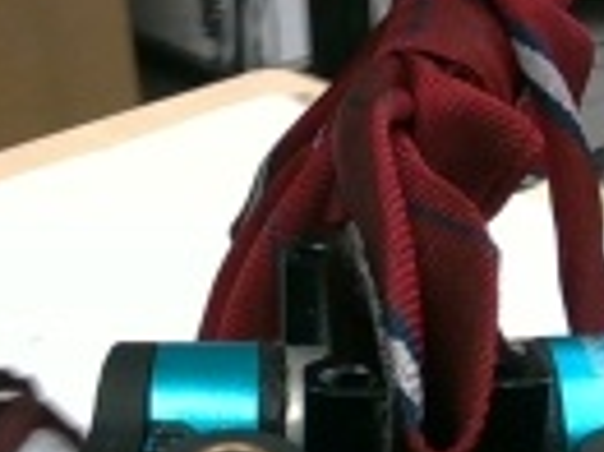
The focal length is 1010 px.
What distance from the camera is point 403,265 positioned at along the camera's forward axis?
88mm

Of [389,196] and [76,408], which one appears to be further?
[76,408]

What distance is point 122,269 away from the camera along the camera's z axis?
19.92 inches

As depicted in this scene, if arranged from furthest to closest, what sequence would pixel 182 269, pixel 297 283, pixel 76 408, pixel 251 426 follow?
pixel 182 269 > pixel 76 408 > pixel 297 283 > pixel 251 426

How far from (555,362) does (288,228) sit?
0.124 feet

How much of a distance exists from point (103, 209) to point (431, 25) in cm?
47.9

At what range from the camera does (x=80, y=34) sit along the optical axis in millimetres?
1999

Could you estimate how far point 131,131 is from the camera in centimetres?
71.3

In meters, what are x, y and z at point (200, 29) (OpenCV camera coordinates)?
(-0.234, -0.450, 2.323)

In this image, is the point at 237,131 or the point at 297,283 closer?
the point at 297,283

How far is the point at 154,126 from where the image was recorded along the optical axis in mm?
722

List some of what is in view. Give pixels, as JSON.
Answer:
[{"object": "bow tie", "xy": [454, 149]}]

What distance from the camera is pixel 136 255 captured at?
51.8 cm

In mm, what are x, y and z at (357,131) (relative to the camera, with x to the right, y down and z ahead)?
(5, -9, 95)

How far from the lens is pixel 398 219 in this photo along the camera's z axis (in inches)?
3.51

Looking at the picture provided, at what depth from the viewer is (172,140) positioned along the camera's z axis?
2.138ft
